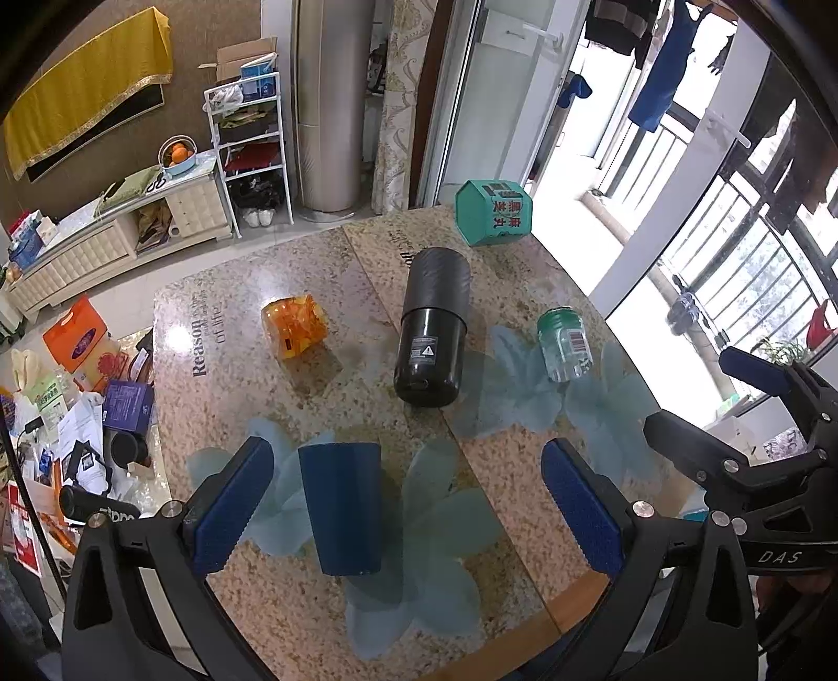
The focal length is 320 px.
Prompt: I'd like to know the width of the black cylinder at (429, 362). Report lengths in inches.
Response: 2.7 inches

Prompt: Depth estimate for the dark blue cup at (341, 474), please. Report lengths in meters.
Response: 0.234 meters

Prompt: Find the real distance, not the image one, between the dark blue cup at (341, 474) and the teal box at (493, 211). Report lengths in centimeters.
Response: 38.3 centimeters

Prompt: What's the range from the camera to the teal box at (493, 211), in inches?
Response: 16.4 inches

